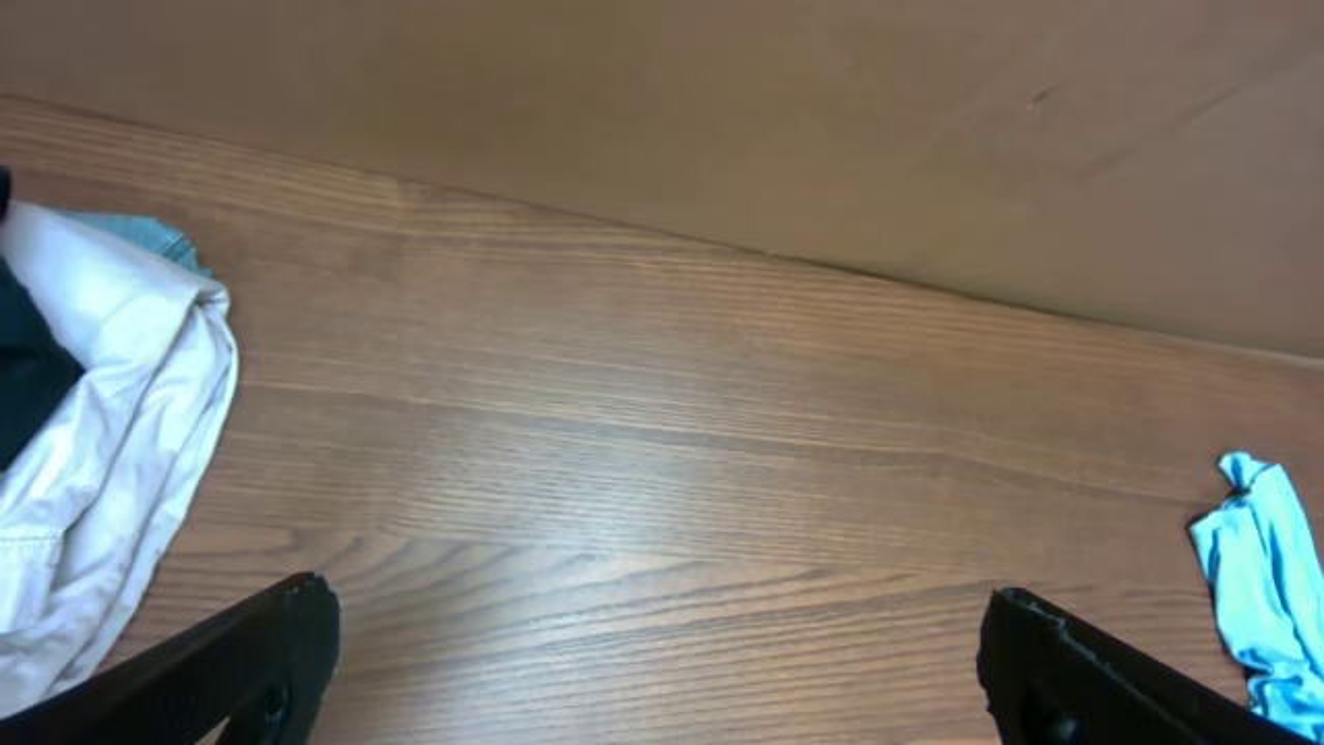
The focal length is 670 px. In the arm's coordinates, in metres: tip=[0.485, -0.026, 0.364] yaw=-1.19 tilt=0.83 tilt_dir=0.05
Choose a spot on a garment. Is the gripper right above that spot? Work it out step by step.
Garment: at (38, 369)
Where the gripper would land: (464, 597)
Offset right in the picture ≈ -0.208 m
Offset up in the picture ≈ 0.099 m
Picture right, in the arm's axes = (cos(yaw), sin(yaw)) = (cos(-1.19), sin(-1.19)) = (0.372, -0.928)
Picture up, in the arm's axes = (-sin(yaw), cos(yaw)) = (0.928, 0.372)
Move = offset right × picture right + offset up × picture up = -0.208 × (0.372, -0.928) + 0.099 × (0.928, 0.372) = (0.014, 0.230) m
Goal = tip + move = (0.485, -0.026) + (0.014, 0.230) = (0.499, 0.204) m
Length of the move = √(0.014² + 0.230²) = 0.230 m
Lined up (within 0.02 m)? 0.230 ≥ 0.02, so no
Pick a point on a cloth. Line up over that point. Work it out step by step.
Cloth: at (98, 483)
Where the gripper would land: (464, 597)
Offset right in the picture ≈ -0.188 m
Offset up in the picture ≈ 0.054 m
Picture right, in the arm's axes = (cos(yaw), sin(yaw)) = (cos(-1.19), sin(-1.19)) = (0.372, -0.928)
Picture up, in the arm's axes = (-sin(yaw), cos(yaw)) = (0.928, 0.372)
Move = offset right × picture right + offset up × picture up = -0.188 × (0.372, -0.928) + 0.054 × (0.928, 0.372) = (-0.020, 0.195) m
Goal = tip + move = (0.485, -0.026) + (-0.020, 0.195) = (0.465, 0.169) m
Length of the move = √((-0.020)² + 0.195²) = 0.196 m
Lined up already (within 0.02 m)? 0.196 ≥ 0.02, so no
